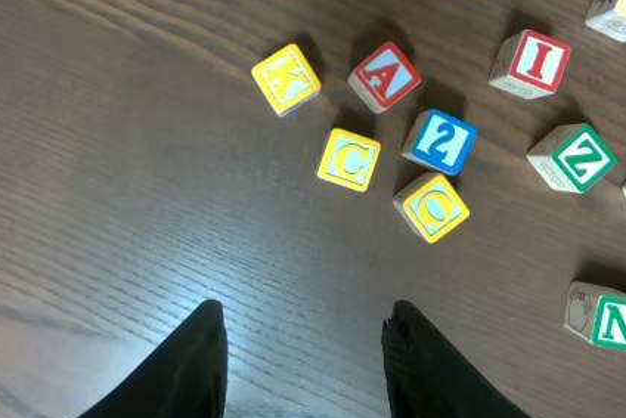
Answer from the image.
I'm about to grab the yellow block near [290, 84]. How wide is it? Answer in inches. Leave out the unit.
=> 1.2
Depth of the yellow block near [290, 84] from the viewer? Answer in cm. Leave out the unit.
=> 27.3
